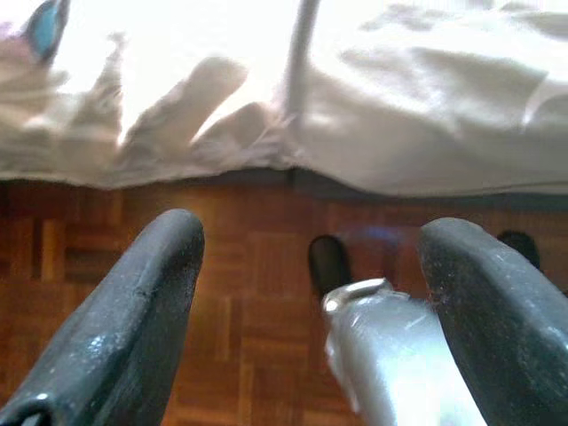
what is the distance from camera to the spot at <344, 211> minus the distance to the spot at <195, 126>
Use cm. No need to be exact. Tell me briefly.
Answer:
41 centimetres behind.
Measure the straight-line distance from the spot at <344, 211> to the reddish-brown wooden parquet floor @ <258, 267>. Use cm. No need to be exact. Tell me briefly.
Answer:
Roughly 20 centimetres.
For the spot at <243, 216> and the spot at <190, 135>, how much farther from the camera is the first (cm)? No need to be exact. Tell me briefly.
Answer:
It's 43 centimetres farther away.
